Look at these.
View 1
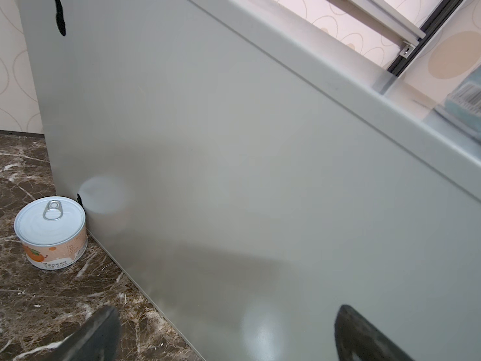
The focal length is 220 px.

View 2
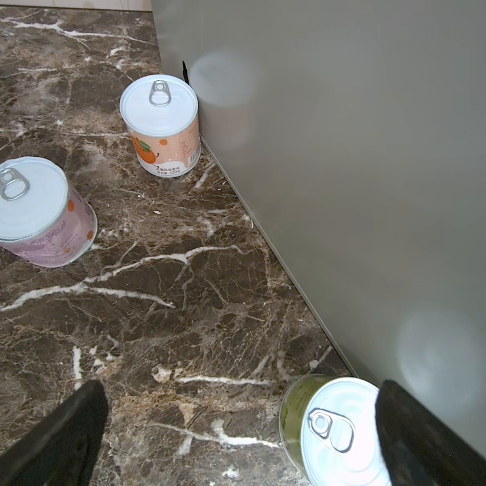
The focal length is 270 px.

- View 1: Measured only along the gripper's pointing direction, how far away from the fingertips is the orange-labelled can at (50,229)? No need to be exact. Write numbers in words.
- Seven inches.
